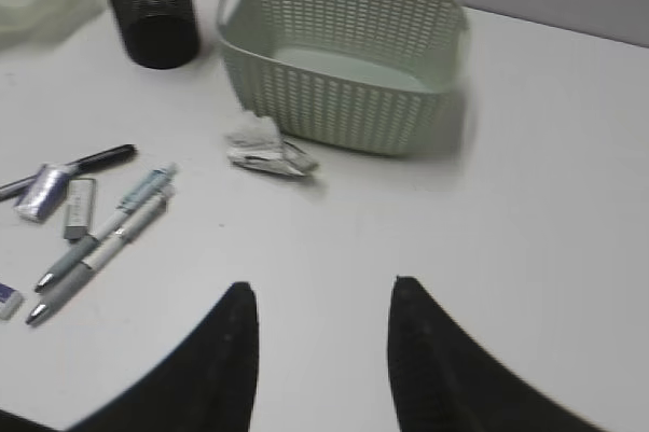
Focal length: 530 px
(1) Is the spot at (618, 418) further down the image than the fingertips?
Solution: yes
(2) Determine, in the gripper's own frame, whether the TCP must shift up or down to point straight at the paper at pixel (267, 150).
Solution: down
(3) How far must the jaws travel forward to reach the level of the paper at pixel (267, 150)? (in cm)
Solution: 33.4
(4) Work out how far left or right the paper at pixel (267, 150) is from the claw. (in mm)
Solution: 44 left
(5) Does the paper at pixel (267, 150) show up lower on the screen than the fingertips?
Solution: no
